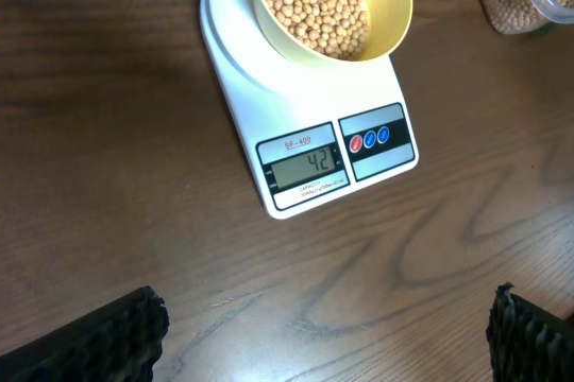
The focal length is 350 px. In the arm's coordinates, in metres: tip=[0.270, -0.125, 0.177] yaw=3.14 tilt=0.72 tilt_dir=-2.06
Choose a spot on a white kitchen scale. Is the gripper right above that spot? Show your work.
White kitchen scale: pixel (321, 118)
Where the gripper would land: (236, 270)
Error right in the image ≈ 0.058 m
Error up in the image ≈ 0.122 m
Image right, in the arm's axes = (cos(yaw), sin(yaw)) = (cos(3.14), sin(3.14)) = (-1.000, 0.002)
Image up, in the arm's axes = (-sin(yaw), cos(yaw)) = (-0.002, -1.000)
Move = error right · image right + error up · image up = 0.058 · (-1.000, 0.002) + 0.122 · (-0.002, -1.000) = (-0.058, -0.122) m
Target = tip + move = (0.270, -0.125) + (-0.058, -0.122) = (0.212, -0.247) m
Distance to move = √((-0.058)² + (-0.122)²) = 0.135 m
Lined up (within 0.02 m)? 0.135 ≥ 0.02, so no
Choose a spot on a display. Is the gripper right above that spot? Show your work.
Display: pixel (311, 163)
Where the gripper would land: (236, 270)
Error right in the image ≈ 0.053 m
Error up in the image ≈ 0.084 m
Image right, in the arm's axes = (cos(yaw), sin(yaw)) = (cos(3.14), sin(3.14)) = (-1.000, 0.002)
Image up, in the arm's axes = (-sin(yaw), cos(yaw)) = (-0.002, -1.000)
Move = error right · image right + error up · image up = 0.053 · (-1.000, 0.002) + 0.084 · (-0.002, -1.000) = (-0.053, -0.084) m
Target = tip + move = (0.270, -0.125) + (-0.053, -0.084) = (0.217, -0.209) m
Distance to move = √((-0.053)² + (-0.084)²) = 0.099 m
Lined up (within 0.02 m)? 0.099 ≥ 0.02, so no
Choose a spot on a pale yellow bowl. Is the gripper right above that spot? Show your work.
Pale yellow bowl: pixel (385, 21)
Where the gripper would land: (236, 270)
Error right in the image ≈ 0.095 m
Error up in the image ≈ 0.193 m
Image right, in the arm's axes = (cos(yaw), sin(yaw)) = (cos(3.14), sin(3.14)) = (-1.000, 0.002)
Image up, in the arm's axes = (-sin(yaw), cos(yaw)) = (-0.002, -1.000)
Move = error right · image right + error up · image up = 0.095 · (-1.000, 0.002) + 0.193 · (-0.002, -1.000) = (-0.095, -0.193) m
Target = tip + move = (0.270, -0.125) + (-0.095, -0.193) = (0.175, -0.318) m
Distance to move = √((-0.095)² + (-0.193)²) = 0.215 m
Lined up (within 0.02 m)? 0.215 ≥ 0.02, so no
